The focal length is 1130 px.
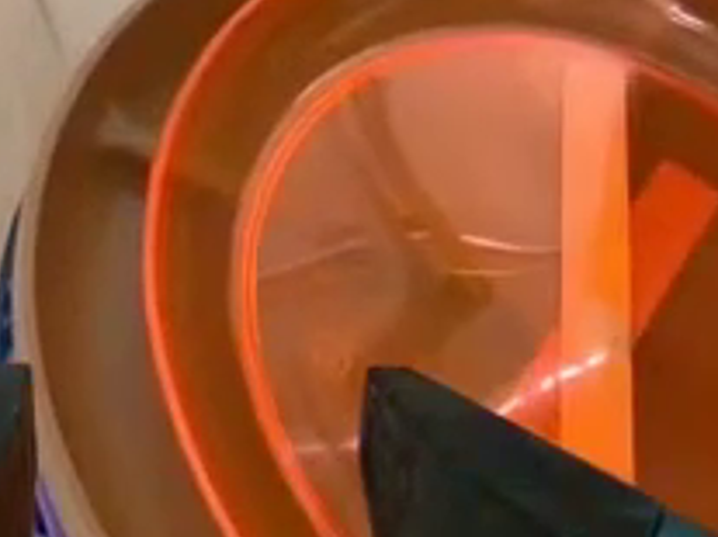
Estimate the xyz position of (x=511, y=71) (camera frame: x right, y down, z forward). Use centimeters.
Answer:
(2.7, -3.7, 21.7)

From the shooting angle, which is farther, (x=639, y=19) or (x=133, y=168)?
(x=639, y=19)

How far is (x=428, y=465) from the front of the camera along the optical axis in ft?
0.30

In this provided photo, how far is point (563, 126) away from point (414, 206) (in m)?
0.03

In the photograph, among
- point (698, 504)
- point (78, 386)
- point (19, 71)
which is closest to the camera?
point (78, 386)

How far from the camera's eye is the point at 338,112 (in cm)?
20.2

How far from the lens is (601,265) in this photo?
205 millimetres

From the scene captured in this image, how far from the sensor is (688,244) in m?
0.21

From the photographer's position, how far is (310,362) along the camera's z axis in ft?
0.60

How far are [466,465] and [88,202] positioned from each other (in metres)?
0.11

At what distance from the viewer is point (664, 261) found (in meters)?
0.21

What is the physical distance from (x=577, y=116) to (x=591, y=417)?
5.9 centimetres

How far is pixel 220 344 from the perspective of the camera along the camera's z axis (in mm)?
177

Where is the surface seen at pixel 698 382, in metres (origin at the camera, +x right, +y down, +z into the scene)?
(0.053, 0.018, 0.200)

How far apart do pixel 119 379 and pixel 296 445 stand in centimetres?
2.8

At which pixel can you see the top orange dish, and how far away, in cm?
(612, 344), 19.7 cm

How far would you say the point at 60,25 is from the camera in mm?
275

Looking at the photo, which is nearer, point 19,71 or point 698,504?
point 698,504
